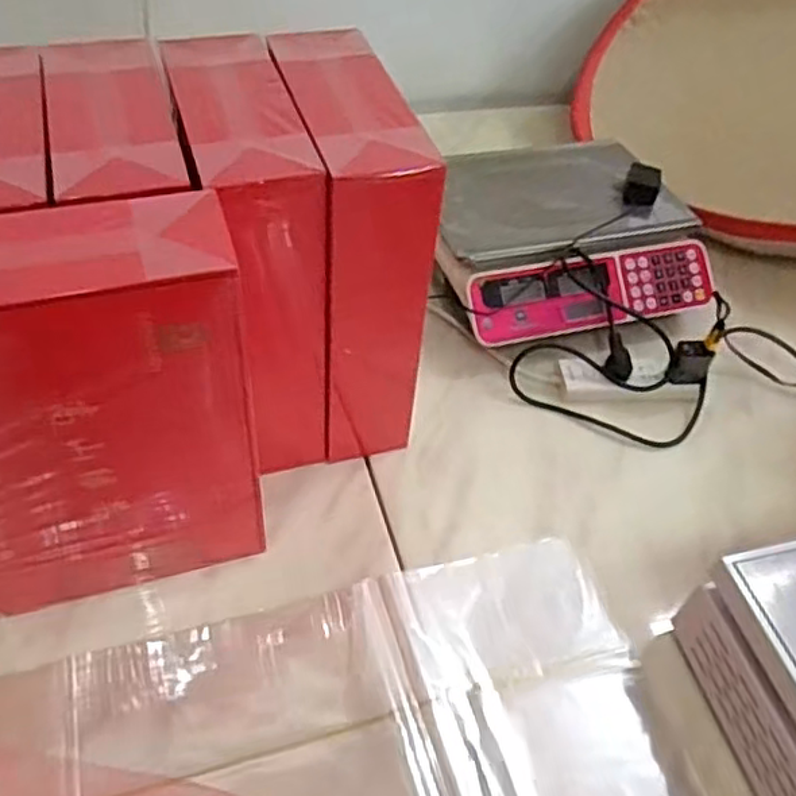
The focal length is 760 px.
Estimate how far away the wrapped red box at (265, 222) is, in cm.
73.8
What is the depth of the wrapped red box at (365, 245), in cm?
77.1
